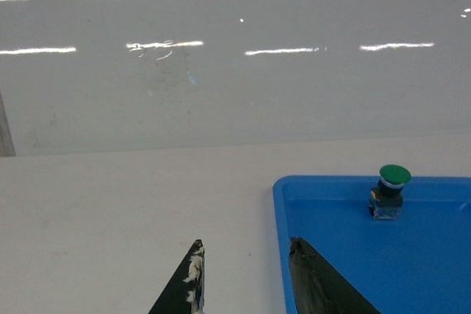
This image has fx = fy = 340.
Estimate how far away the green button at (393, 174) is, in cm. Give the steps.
Real span: about 3.8 cm
Edge pixels: (380, 174), (410, 174)
Span in the image = 410 - 380 = 30 px
Depth = focal length * real span / span in the image = 340 * 3.8 / 30 = 43.1 cm
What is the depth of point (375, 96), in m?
0.648
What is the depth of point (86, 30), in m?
0.582
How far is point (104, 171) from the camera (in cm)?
60.0
